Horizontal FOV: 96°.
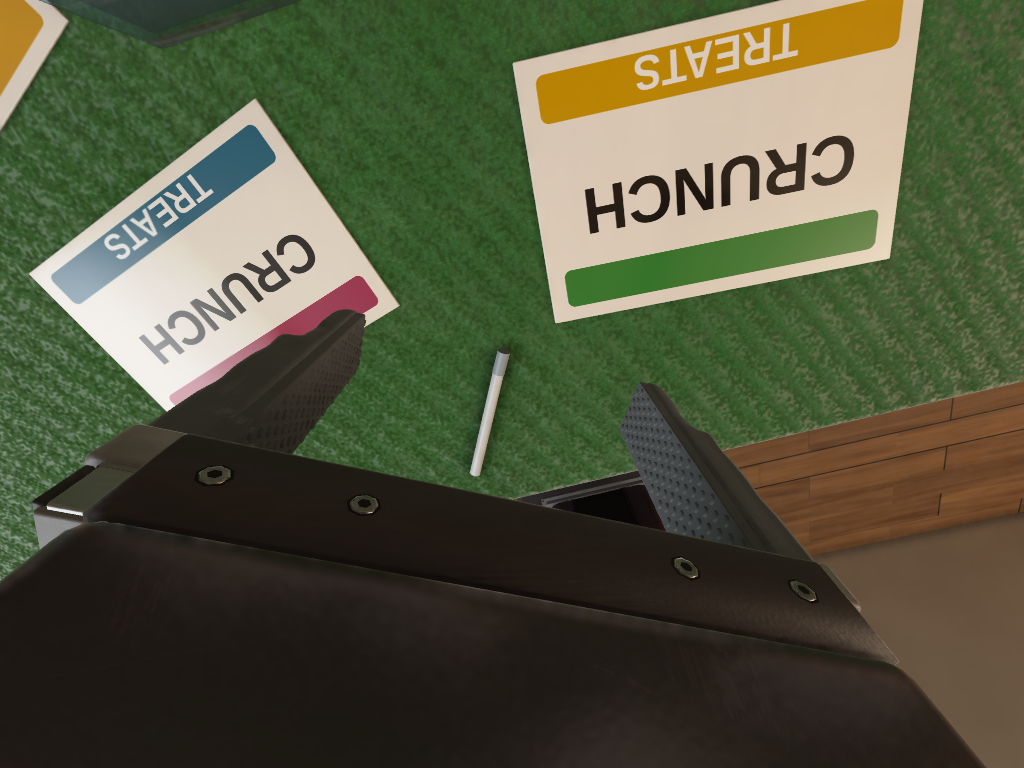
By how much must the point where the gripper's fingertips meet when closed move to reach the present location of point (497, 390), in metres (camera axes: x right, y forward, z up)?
(-0.010, 0.285, -0.010)

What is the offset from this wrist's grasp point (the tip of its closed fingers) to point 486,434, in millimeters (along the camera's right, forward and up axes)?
(-23, 306, -58)

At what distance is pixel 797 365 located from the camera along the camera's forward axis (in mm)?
476

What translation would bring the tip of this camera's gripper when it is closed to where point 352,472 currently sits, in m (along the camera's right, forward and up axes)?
(-0.020, -0.114, -0.017)

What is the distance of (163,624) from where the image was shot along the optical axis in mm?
44

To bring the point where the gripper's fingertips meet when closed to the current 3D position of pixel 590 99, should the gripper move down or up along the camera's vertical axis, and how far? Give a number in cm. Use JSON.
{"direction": "up", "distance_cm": 23.1}

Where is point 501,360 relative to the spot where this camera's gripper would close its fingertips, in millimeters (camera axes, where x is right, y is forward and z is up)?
(-6, 269, 20)

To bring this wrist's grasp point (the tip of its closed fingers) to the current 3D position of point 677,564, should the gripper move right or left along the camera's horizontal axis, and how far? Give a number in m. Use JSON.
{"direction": "right", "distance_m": 0.031}

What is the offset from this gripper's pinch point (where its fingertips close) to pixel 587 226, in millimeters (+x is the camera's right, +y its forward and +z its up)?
(73, 231, 140)

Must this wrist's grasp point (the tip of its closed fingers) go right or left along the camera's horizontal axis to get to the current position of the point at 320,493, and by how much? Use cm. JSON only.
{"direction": "left", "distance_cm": 2.3}

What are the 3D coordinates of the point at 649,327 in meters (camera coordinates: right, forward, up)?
(0.138, 0.458, 0.057)

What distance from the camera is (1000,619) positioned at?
1.22 m

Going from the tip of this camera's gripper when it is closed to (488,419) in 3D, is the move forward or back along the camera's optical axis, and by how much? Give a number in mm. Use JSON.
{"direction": "forward", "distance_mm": 298}

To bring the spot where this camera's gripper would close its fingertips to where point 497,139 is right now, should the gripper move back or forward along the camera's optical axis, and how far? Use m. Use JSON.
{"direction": "forward", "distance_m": 0.204}

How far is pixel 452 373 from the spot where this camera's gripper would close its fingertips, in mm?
295

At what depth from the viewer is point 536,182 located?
15.79 inches

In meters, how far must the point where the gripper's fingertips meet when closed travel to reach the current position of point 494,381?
0.28

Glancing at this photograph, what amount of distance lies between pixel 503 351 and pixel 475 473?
146 millimetres
